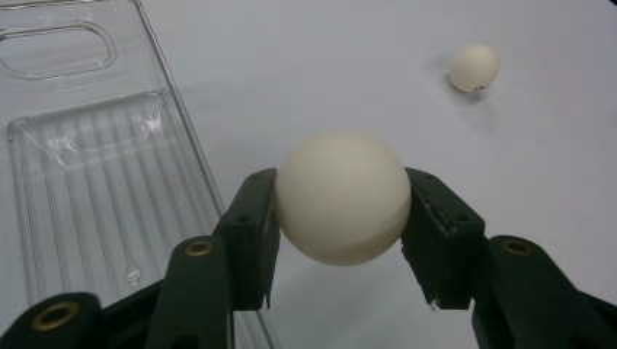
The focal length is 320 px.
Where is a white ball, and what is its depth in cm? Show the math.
Pixel: (475, 67)
Endpoints: (474, 45), (474, 89)
Apparent size = 89 - 45 = 44 px
Real size ≈ 3.6 cm
Distance = focal length × real size / apparent size = 320 × 3.6 / 44 = 26.2 cm
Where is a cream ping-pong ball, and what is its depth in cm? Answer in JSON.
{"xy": [344, 188], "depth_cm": 7.0}
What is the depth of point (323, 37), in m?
0.290
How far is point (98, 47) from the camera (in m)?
0.238
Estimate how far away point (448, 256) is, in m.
0.062
